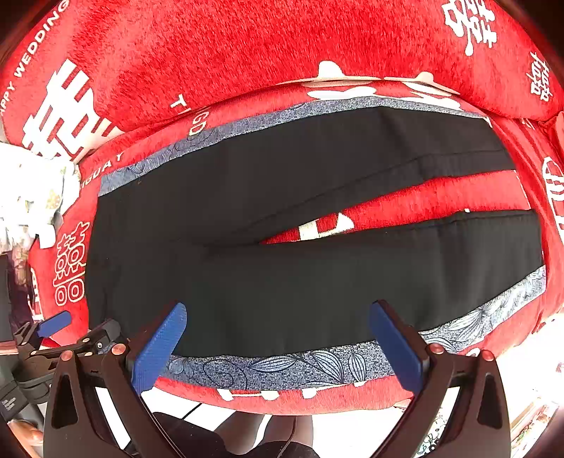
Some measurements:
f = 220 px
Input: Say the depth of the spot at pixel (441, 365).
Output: I'd estimate 0.054 m.
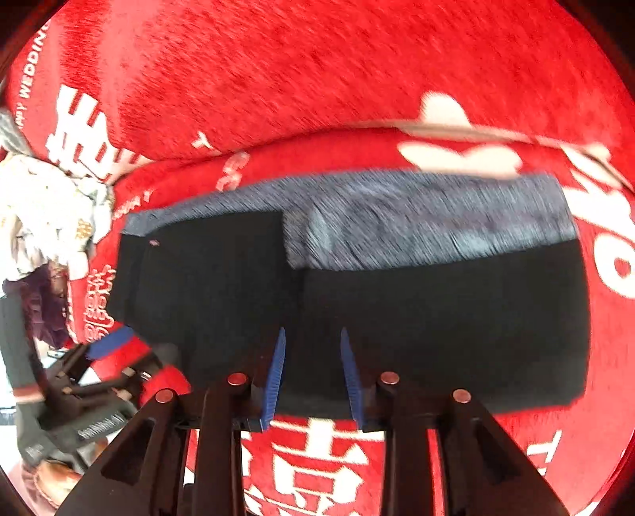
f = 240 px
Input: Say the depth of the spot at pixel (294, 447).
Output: I'd estimate 0.182 m.
